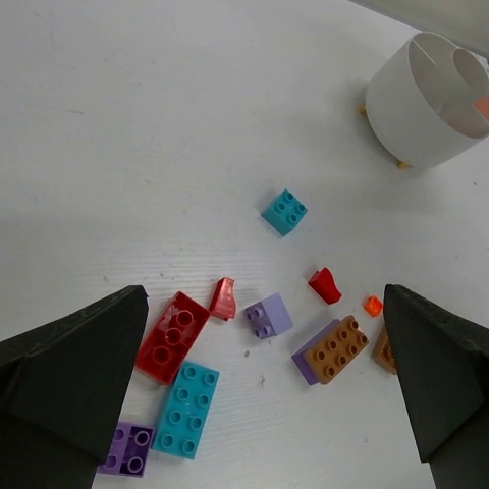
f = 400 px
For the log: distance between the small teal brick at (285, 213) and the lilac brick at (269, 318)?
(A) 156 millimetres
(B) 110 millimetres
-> (B)
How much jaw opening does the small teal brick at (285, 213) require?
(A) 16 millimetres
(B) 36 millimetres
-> (B)
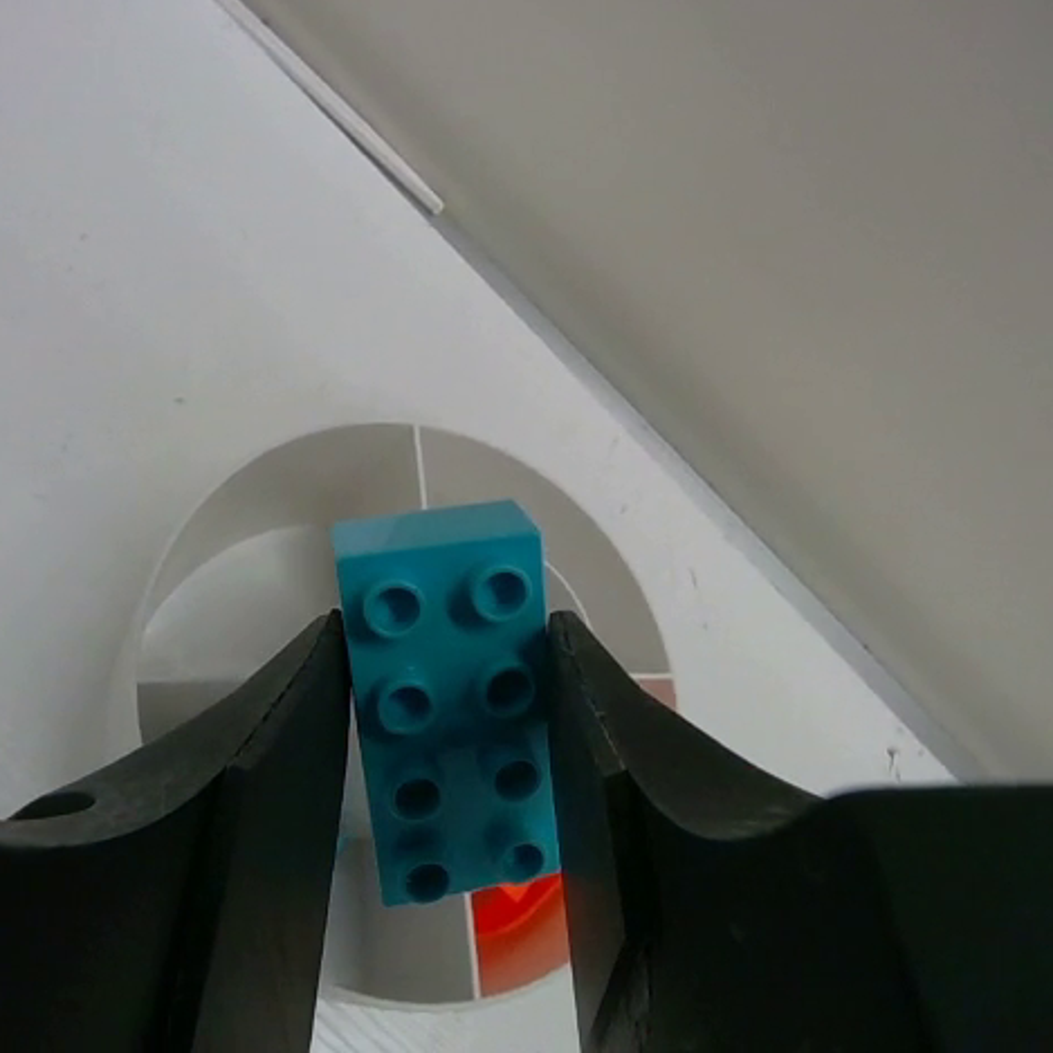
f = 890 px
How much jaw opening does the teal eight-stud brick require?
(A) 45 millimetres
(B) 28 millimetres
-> (B)
